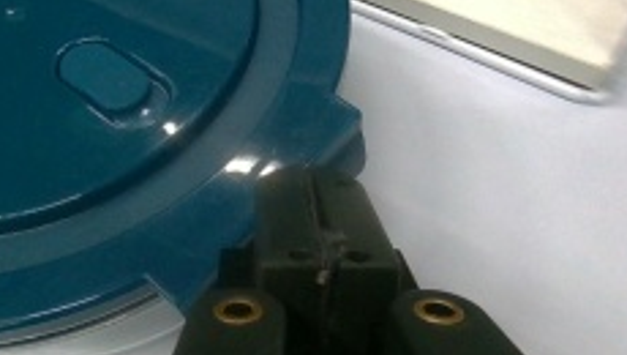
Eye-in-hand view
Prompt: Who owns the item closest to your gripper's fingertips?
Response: I can't tell from the image.

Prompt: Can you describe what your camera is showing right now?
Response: My closed black gripper is at the edge of a shiny blue round lid on a white surface, with part of a pale, flat-looking object with a white edge in the top right corner.

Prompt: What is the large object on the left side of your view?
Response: A round blue plastic lid

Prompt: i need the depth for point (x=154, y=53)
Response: ~11.4 centimetres

